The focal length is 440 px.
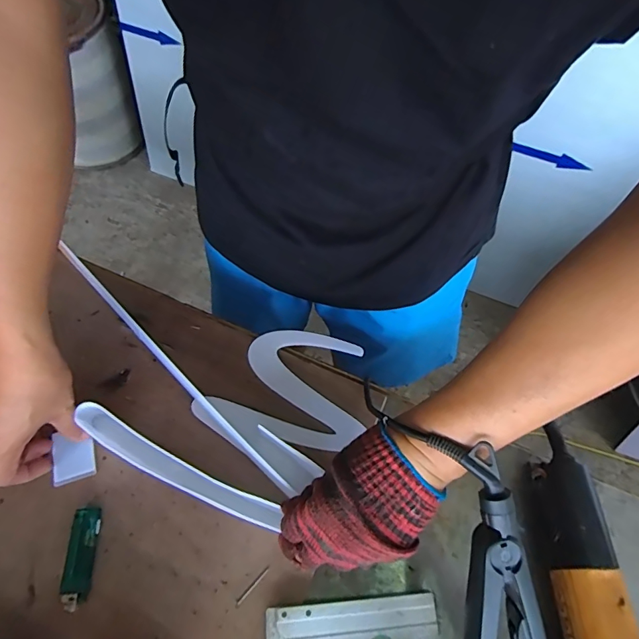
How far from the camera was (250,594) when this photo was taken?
1.284ft

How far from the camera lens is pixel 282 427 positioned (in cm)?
46.2

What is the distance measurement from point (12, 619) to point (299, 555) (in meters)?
0.26

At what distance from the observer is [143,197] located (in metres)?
1.61

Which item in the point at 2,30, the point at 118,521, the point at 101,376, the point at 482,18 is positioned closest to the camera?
the point at 482,18

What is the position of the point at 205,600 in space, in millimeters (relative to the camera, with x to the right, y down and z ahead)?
(-101, 249, 389)

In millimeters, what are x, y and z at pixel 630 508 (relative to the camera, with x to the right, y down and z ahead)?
(317, 193, 450)

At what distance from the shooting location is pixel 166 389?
48.2 cm

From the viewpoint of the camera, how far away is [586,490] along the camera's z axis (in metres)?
0.40

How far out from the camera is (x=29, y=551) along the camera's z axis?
406 mm

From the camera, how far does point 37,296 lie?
0.35 metres

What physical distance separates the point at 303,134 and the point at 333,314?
352 millimetres

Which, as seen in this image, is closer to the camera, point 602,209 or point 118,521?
point 118,521

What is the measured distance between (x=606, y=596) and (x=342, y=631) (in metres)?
0.22

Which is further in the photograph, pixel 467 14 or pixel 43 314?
pixel 43 314

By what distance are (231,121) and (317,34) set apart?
131 mm

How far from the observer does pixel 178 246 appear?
1.52 m

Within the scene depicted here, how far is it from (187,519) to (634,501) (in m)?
0.45

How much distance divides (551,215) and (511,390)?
963mm

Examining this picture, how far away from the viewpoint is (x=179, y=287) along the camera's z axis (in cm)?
146.5

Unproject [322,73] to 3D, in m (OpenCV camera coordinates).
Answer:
(0.002, -0.135, 0.241)

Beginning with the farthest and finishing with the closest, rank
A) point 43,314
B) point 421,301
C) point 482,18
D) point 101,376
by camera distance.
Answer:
point 421,301 → point 101,376 → point 43,314 → point 482,18

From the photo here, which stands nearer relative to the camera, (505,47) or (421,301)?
(505,47)
